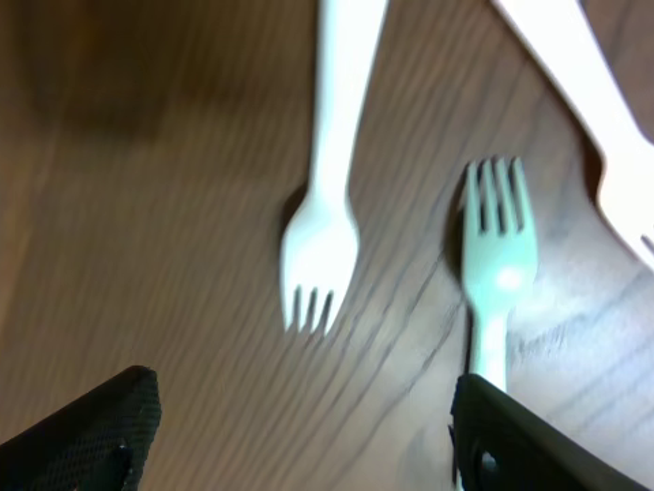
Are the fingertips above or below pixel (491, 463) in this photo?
above
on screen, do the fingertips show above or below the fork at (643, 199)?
below
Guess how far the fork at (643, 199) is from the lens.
approx. 5.9 inches
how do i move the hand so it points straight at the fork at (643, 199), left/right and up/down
4.6 inches to the right / 0.9 inches up
